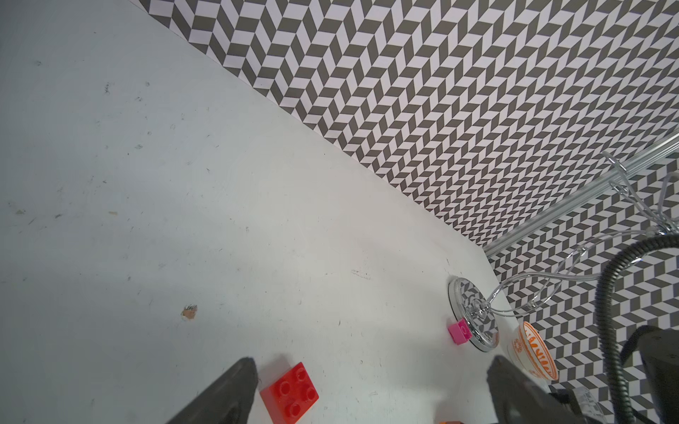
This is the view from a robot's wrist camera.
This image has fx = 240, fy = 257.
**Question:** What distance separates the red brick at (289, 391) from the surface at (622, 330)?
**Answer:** Roughly 81.9 cm.

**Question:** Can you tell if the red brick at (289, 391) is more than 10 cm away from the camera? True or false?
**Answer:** True.

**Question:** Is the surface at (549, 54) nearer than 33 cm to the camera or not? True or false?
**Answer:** False.

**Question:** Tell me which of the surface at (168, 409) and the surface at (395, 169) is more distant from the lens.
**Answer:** The surface at (395, 169).

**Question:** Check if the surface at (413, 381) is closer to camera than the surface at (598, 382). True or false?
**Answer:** True.

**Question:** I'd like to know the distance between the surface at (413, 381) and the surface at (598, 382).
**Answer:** Roughly 61.8 cm.

